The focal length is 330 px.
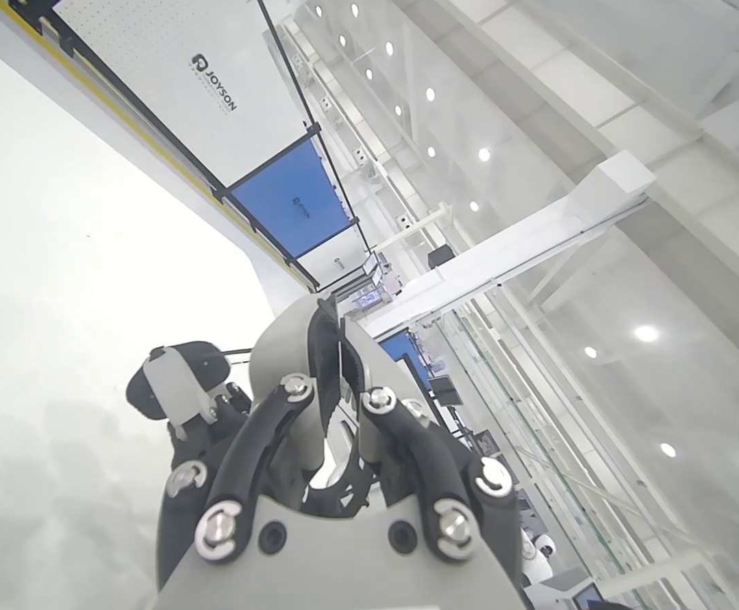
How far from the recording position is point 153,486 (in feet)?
0.805

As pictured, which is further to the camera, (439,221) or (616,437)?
(439,221)

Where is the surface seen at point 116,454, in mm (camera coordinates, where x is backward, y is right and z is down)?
(-230, -207, 123)

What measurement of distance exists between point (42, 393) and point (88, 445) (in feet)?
0.168

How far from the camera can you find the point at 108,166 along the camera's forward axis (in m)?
0.414

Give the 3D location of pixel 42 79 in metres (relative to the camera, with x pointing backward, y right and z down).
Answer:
(-1.201, -1.443, -1.013)

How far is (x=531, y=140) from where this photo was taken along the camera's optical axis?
10.097ft

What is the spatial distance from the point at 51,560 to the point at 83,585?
26 mm

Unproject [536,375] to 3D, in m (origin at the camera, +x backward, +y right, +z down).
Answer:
(-4.729, 2.345, 1.002)

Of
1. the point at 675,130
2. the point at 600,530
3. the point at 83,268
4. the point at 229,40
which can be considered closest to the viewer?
the point at 83,268

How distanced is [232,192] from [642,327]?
3.613 metres

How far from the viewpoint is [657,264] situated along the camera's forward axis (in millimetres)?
2561

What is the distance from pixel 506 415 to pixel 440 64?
15.309 feet

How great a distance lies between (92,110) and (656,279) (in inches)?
150.98

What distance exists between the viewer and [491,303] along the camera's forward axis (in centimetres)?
495.9

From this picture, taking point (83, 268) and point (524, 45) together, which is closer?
point (83, 268)

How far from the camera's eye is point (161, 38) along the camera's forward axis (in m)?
1.508

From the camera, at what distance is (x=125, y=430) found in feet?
0.813

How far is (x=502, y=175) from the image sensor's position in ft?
11.710

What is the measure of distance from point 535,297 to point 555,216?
1.728 meters

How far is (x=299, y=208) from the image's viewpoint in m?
2.908

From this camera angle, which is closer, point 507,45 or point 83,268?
point 83,268

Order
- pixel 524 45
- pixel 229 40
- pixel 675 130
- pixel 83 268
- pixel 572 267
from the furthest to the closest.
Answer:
pixel 572 267
pixel 524 45
pixel 675 130
pixel 229 40
pixel 83 268
